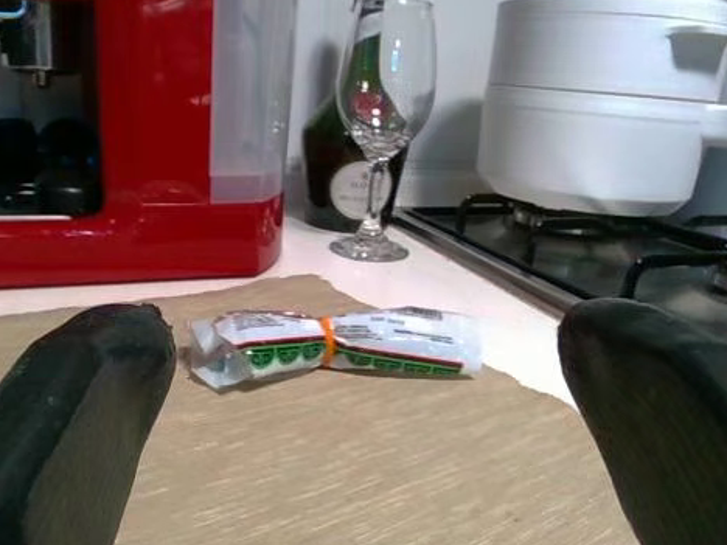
lens-to-spot at (288, 236) distance (cm):
55
the spot at (474, 370) camera distance (cm):
31
depth at the spot at (358, 497) (cm):
22
the spot at (345, 272) distance to camera (cm):
48
camera depth of the spot at (226, 292) (cm):
40
the spot at (202, 123) camera depth (cm):
39
the spot at (316, 277) z distance from camera (cm):
45
